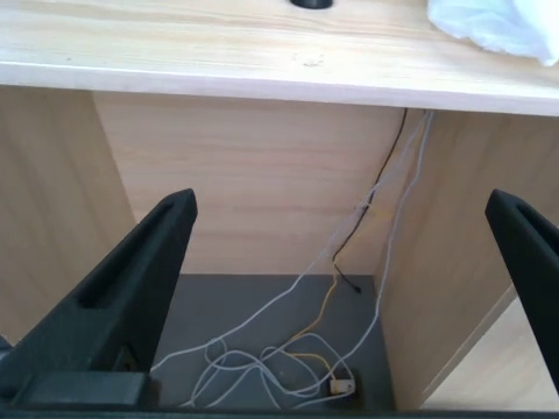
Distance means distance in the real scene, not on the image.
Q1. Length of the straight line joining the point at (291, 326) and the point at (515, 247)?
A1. 1.15 metres

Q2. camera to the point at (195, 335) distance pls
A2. 1.19 metres

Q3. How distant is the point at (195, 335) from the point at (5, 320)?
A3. 0.61 metres

